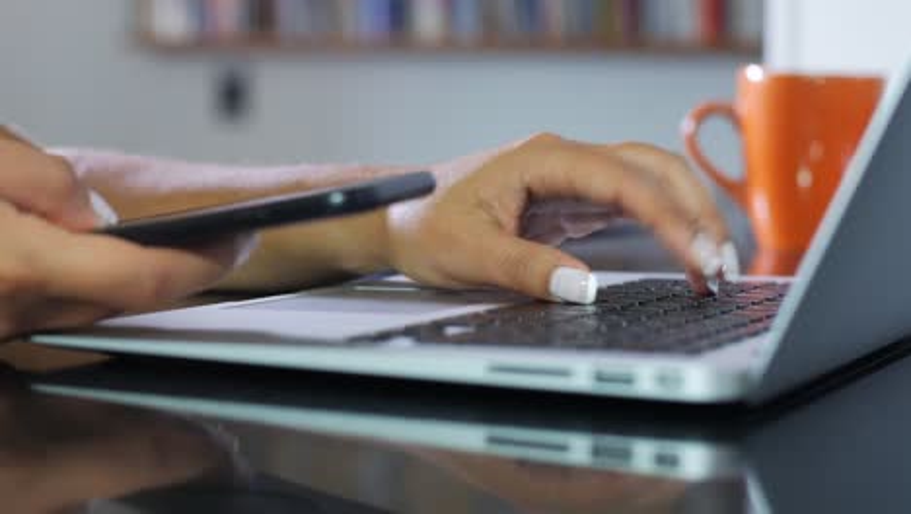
For this image, determine the depth of the laptop keyboard. No need to be exact.
86 cm.
Depth reading at the black smartphone? No need to be exact.
80 cm.
